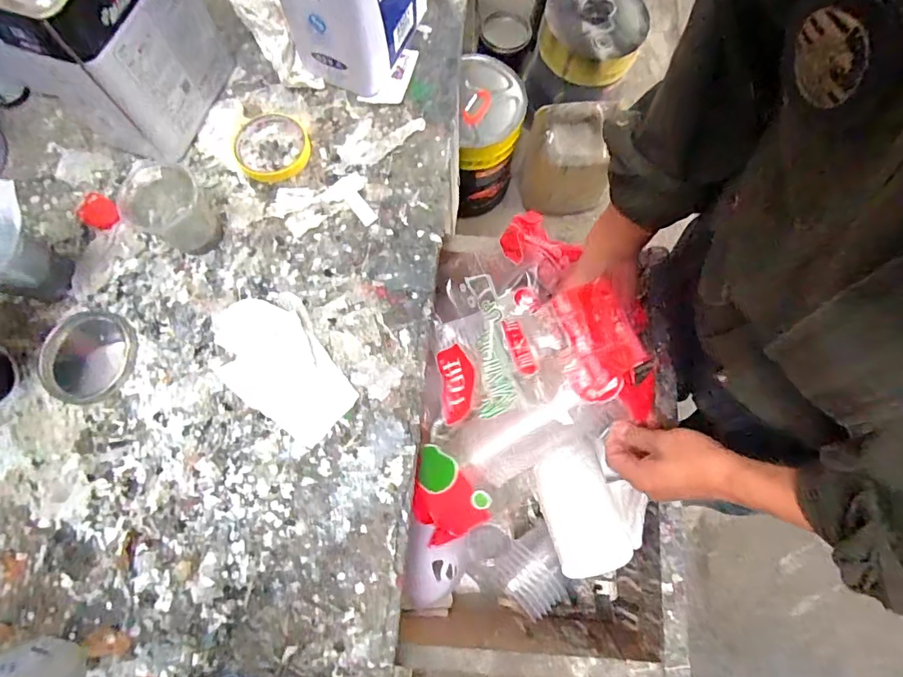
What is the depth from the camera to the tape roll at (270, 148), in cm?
56.2
